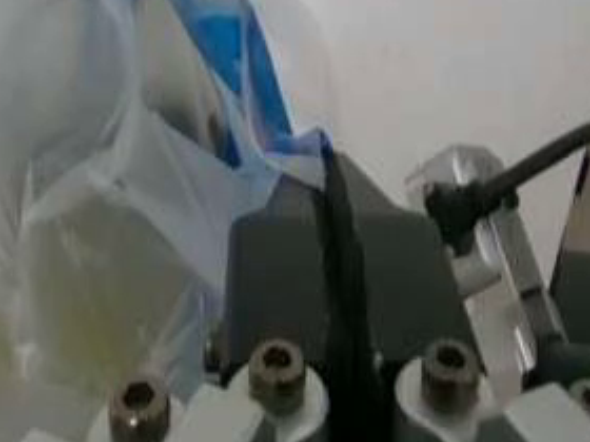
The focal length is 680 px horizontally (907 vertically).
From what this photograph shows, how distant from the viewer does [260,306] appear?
0.319 ft

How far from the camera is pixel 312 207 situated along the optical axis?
0.122m

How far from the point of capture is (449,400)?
84 mm

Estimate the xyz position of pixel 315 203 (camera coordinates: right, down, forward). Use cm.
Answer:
(0.4, -0.2, 12.4)

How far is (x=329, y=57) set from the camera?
477 mm

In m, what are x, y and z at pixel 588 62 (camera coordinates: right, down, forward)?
(0.273, -0.111, 0.645)

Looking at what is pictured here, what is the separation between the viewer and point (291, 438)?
0.084 m

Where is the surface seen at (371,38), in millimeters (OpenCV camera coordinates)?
(56, -98, 493)

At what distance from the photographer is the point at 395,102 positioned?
525mm

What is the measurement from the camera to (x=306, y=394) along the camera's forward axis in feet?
0.284

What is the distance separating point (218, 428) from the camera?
74 mm

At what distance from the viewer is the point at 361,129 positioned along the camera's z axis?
1.685 feet

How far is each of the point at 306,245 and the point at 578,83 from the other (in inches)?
23.87

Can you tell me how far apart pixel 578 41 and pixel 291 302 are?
0.602 metres

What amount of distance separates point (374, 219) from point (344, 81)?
386 mm
